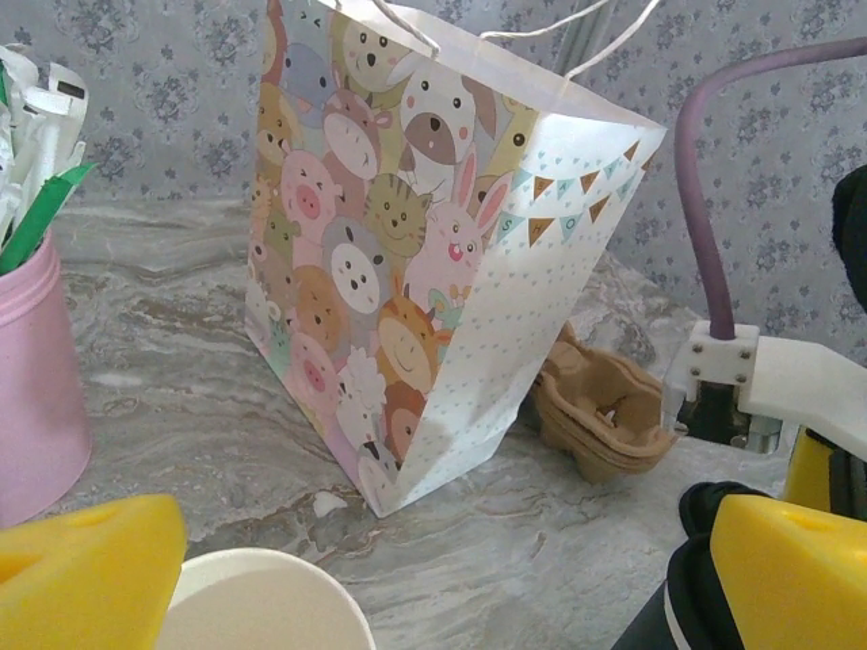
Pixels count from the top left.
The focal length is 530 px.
does the cartoon-printed paper bag seen at column 420, row 244 fall within 15 inches of gripper tips
A) Yes B) No
A)

